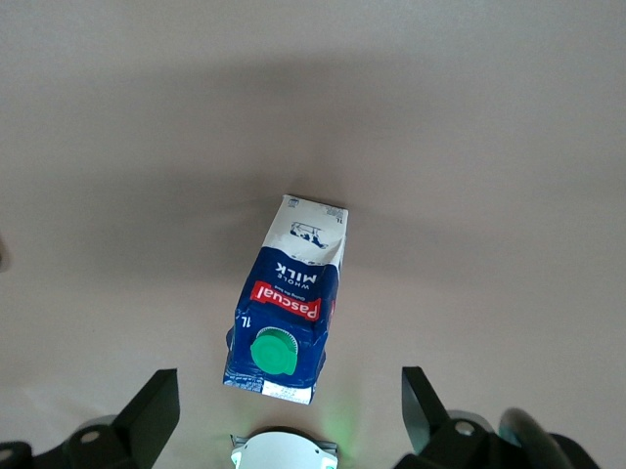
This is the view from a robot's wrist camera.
Q1. Give the depth of point (225, 133) relative to the camera. In cm, please. Answer in a sentence.
A1. From where the picture was taken, point (225, 133) is about 40.3 centimeters away.

Q2. Which one is closer to the lens, point (432, 161) or point (152, 265), in this image? Answer in a sentence.
A2. Of point (152, 265) and point (432, 161), the one nearer the lens is point (432, 161).

Q3. Point (334, 430) — depth in cm? Answer in a sentence.
A3. The estimated depth of point (334, 430) from the camera is 63.1 centimeters.

Q4. depth of point (34, 432)
In cm, please. Answer in a sentence.
A4. Relative to the camera, point (34, 432) sits at a depth of 72.9 centimeters.

Q5. Please give distance of point (225, 133) from point (461, 249). In cm, please. Answer in a sentence.
A5. The Euclidean distance from point (225, 133) to point (461, 249) measures 29.7 centimeters.

Q6. what is distance between point (152, 265) and point (94, 127)
In cm, please. Answer in a sentence.
A6. In the real scene, point (152, 265) and point (94, 127) are separated by 18.2 centimeters, point to point.

Q7. How far is point (461, 249) from where the picture was taken in cm? Answer in a sentence.
A7. Measured from the camera, point (461, 249) is 44.1 centimeters away.

